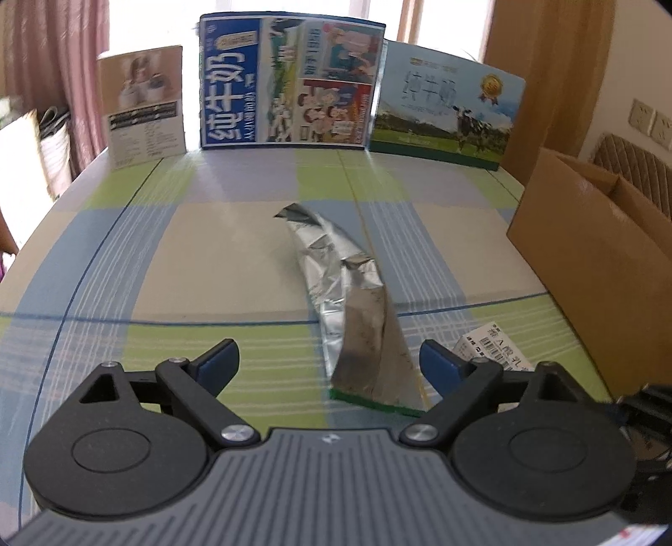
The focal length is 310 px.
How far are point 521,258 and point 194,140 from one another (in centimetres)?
51.0

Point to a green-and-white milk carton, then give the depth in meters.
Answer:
[450,109], 0.446 meters

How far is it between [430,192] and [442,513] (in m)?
0.415

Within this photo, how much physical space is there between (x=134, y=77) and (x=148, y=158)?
13.0cm

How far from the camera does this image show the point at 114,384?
0.239 ft

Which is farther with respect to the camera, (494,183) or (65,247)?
(494,183)

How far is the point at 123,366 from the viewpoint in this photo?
176mm

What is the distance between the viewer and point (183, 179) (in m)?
0.367

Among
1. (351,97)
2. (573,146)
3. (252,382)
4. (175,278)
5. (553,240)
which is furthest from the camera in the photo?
(573,146)

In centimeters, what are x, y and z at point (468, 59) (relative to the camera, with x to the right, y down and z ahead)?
(22.1, -33.3, 38.8)

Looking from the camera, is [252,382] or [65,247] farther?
[65,247]

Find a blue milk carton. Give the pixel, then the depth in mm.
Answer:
(290, 84), 399 mm

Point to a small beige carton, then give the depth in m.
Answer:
(143, 105), 0.342 m

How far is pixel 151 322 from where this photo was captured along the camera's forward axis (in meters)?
0.207

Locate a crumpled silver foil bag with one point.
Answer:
(345, 294)

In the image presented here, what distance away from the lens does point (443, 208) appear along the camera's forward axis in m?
0.381

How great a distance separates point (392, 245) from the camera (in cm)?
31.0

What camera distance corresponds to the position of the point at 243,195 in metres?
0.352

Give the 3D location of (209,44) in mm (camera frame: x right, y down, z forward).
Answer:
(-167, -307, 329)

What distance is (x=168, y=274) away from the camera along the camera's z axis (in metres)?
0.245

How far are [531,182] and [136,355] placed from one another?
1.361 ft

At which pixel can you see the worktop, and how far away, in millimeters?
(189, 252), 269 millimeters
